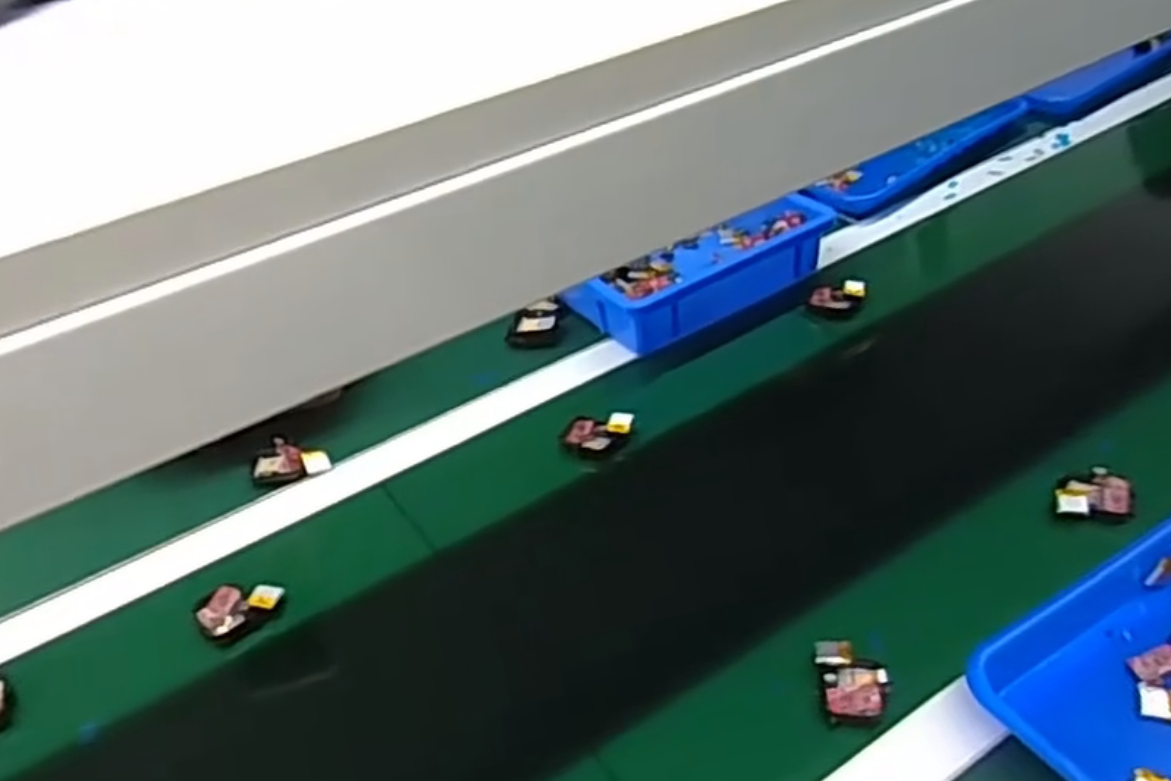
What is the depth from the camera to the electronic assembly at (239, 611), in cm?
67.4
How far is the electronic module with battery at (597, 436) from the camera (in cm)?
78.2
